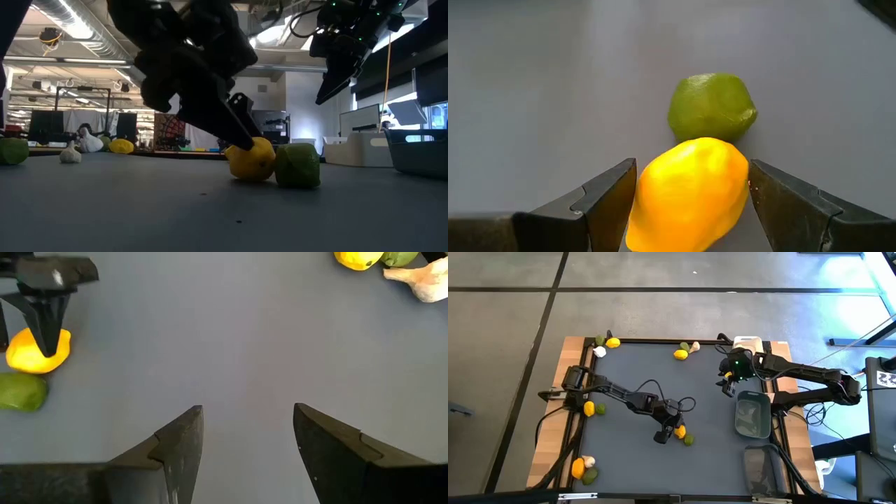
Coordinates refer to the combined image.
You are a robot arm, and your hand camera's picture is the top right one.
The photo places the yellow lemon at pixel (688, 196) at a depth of 8.7 cm.
